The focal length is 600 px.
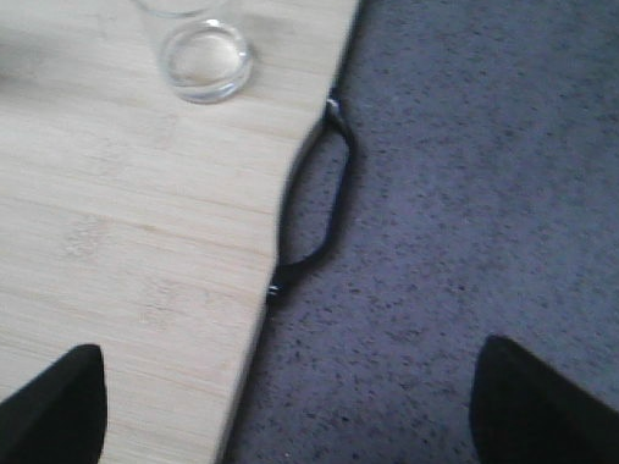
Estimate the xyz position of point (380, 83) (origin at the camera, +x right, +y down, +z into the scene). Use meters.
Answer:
(0.037, -0.079, 0.316)

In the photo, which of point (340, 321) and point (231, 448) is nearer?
point (231, 448)

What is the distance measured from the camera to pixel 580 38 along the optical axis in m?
0.329

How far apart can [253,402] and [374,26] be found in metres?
0.213

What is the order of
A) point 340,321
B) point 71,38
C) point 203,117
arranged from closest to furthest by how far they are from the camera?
point 340,321, point 203,117, point 71,38

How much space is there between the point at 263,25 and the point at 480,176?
0.136 metres

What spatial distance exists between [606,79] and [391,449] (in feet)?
0.723

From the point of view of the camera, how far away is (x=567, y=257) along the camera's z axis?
0.899ft

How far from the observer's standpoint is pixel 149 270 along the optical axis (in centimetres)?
25.2

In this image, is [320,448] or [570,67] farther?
[570,67]

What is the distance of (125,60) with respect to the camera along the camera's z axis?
301mm

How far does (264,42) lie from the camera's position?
1.003 ft

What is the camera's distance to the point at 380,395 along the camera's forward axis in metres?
0.247

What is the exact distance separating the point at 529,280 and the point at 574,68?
0.127 meters

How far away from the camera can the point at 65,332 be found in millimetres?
241

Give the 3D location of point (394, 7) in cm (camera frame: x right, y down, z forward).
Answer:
(4.8, -12.7, 34.0)

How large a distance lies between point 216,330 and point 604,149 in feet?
0.681

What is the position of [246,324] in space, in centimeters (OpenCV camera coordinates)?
(-2.6, 3.7, 24.1)

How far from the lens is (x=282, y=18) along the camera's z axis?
0.312 meters

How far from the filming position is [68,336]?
0.789 ft

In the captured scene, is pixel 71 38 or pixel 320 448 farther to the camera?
pixel 71 38

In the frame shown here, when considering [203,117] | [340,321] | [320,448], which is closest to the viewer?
[320,448]

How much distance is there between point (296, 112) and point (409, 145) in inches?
2.36
